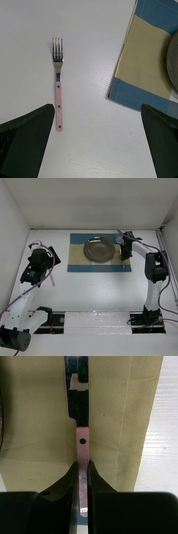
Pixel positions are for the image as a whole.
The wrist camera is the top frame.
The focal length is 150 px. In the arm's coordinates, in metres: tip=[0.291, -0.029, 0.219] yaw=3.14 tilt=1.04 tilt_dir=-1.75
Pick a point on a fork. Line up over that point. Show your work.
Fork: at (59, 97)
Spot straight below the gripper: (77, 108)
Error right in the image ≈ -0.041 m
Error up in the image ≈ 0.026 m
Image right, in the arm's axes = (cos(yaw), sin(yaw)) = (cos(3.14), sin(3.14)) = (-1.000, 0.002)
Image up, in the arm's axes = (-sin(yaw), cos(yaw)) = (-0.002, -1.000)
Move = error right * image right + error up * image up = -0.041 * (-1.000, 0.002) + 0.026 * (-0.002, -1.000) = (0.041, -0.026) m
Target = tip + move = (0.291, -0.029) + (0.041, -0.026) = (0.332, -0.055) m
Distance to move = sqrt(0.041^2 + (-0.026)^2) = 0.049 m
Lined up before moving (within 0.02 m)? 0.049 >= 0.02, so no
